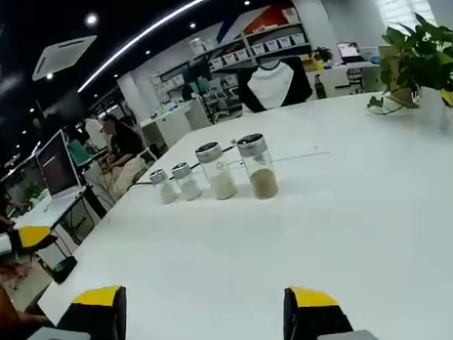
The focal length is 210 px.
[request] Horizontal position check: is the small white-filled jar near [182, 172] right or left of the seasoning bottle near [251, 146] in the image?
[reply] left
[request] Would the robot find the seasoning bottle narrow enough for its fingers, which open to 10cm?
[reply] Yes.
